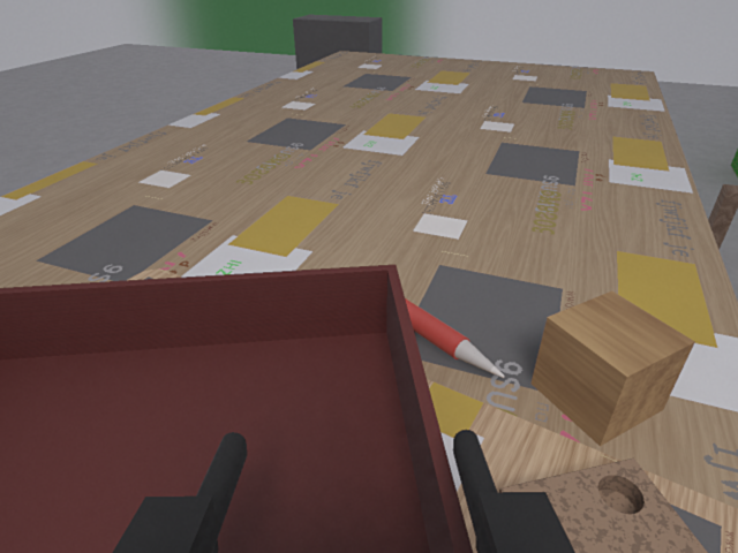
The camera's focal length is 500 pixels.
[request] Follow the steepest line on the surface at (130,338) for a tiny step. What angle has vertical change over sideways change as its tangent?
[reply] About 90°
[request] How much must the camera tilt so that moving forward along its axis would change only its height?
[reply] About 56°
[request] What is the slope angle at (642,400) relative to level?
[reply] About 90°
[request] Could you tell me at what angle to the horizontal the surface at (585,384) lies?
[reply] About 90°
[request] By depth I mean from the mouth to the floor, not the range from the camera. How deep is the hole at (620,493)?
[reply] About 11 millimetres
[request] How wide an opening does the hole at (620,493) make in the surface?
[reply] About 18 millimetres
